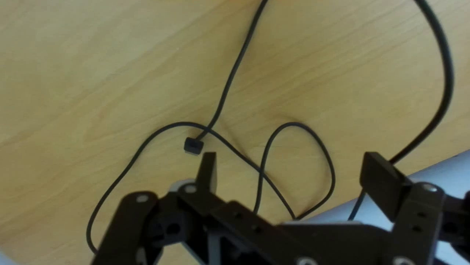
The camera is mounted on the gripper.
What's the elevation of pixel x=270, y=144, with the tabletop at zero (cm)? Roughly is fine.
0 cm

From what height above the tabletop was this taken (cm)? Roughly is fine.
21 cm

